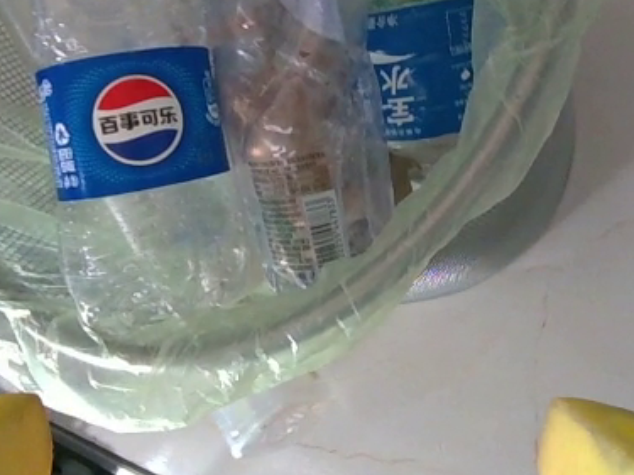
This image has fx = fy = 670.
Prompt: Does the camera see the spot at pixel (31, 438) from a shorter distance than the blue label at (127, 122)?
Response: Yes

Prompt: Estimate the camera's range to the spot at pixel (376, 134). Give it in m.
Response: 0.224

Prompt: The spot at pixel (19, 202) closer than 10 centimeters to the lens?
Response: No

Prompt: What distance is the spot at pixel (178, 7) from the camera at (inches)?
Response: 7.7

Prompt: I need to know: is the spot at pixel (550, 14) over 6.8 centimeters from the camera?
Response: Yes

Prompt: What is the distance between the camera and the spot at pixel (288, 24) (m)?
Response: 0.198

